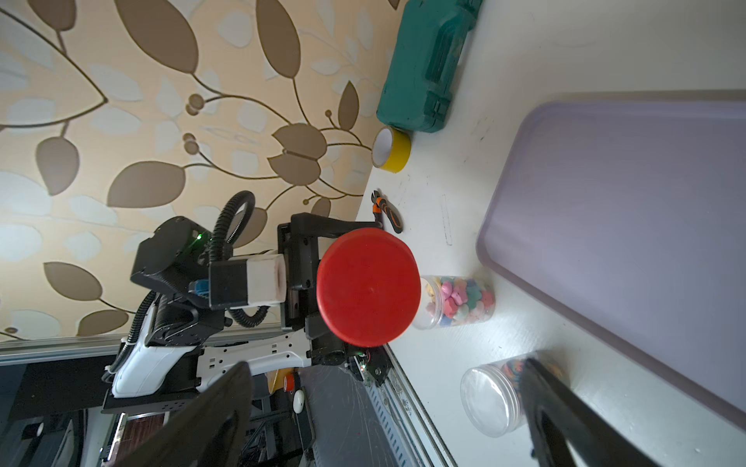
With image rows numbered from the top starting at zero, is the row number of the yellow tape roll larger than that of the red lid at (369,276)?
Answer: No.
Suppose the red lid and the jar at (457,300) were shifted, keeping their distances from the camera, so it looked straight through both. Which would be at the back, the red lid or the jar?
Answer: The jar.
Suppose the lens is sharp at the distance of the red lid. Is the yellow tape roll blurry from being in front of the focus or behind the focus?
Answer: Behind the focus.
